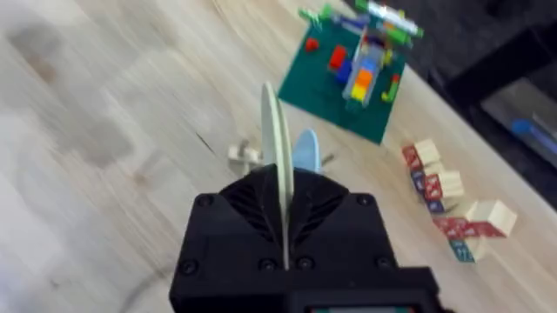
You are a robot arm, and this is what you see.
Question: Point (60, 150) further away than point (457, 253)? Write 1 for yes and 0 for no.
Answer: 0

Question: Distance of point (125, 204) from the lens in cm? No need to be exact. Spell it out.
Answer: Thirty-six centimetres

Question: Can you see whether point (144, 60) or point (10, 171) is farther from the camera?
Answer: Point (144, 60)

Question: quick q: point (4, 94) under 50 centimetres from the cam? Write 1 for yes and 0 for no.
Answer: 1

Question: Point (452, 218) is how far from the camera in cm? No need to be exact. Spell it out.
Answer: Forty centimetres

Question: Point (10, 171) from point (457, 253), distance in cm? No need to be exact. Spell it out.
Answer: Fifty-four centimetres

